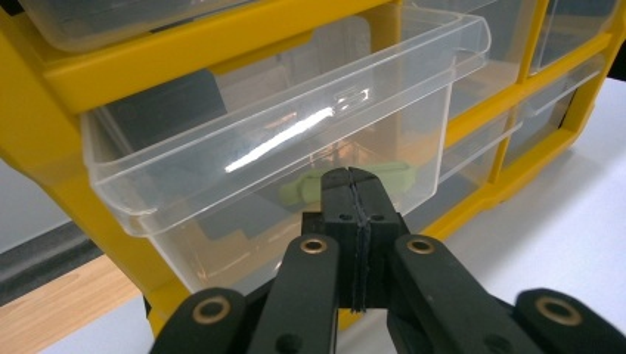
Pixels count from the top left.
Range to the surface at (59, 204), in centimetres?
9.2 centimetres
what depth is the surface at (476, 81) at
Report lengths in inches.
7.8 inches
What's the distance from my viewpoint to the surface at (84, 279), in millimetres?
327 millimetres
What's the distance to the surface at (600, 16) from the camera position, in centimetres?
24.7 centimetres
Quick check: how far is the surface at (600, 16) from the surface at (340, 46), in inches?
9.8 inches
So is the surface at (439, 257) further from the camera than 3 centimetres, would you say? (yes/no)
yes
